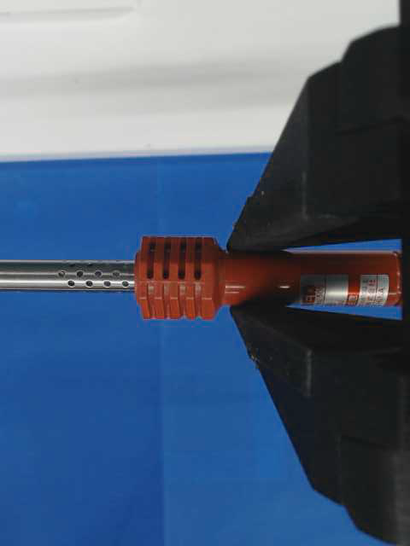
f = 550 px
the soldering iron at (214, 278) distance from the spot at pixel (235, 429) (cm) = 20.9
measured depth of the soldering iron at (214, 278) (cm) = 14.9
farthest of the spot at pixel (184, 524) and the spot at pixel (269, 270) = spot at pixel (184, 524)
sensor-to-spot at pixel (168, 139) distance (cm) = 31.7
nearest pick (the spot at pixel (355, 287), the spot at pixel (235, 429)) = spot at pixel (355, 287)
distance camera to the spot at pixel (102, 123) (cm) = 30.2
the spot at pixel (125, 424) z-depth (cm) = 33.8
